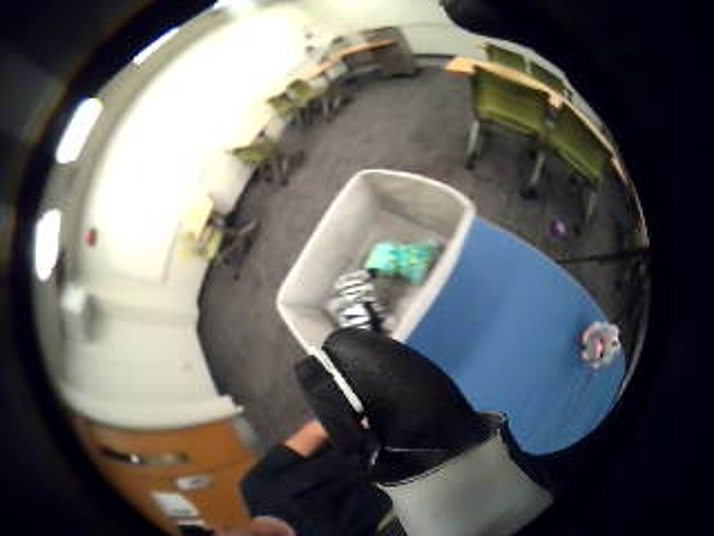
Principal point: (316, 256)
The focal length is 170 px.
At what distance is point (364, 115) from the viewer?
1.64m

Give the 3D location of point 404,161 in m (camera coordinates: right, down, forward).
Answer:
(0.730, -0.791, 1.235)

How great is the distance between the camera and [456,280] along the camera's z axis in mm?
315

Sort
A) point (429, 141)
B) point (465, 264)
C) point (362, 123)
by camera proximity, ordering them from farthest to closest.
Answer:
point (362, 123) → point (429, 141) → point (465, 264)

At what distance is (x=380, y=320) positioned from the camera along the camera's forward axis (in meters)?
0.36

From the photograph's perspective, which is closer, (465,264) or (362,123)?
(465,264)

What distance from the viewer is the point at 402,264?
362 millimetres

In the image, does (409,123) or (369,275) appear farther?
(409,123)

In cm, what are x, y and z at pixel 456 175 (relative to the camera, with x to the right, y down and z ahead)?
(104.2, -61.1, 99.5)

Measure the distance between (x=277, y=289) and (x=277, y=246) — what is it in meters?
0.42

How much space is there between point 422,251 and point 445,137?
5.127 feet

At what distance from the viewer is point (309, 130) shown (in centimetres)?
205.0

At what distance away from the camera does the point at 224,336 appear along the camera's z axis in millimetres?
1794

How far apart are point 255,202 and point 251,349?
174.7 cm

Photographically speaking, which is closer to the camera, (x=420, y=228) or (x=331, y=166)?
(x=420, y=228)

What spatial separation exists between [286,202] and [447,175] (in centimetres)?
150.7

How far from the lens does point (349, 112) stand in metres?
1.78

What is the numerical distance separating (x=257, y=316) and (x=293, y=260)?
66.4 centimetres

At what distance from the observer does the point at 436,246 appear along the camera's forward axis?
347mm

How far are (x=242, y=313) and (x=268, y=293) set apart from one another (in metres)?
0.46

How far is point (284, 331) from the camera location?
1.38 meters

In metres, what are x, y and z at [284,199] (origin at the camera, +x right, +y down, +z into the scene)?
(-0.358, -0.621, 1.822)

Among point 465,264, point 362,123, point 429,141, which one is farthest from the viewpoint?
point 362,123
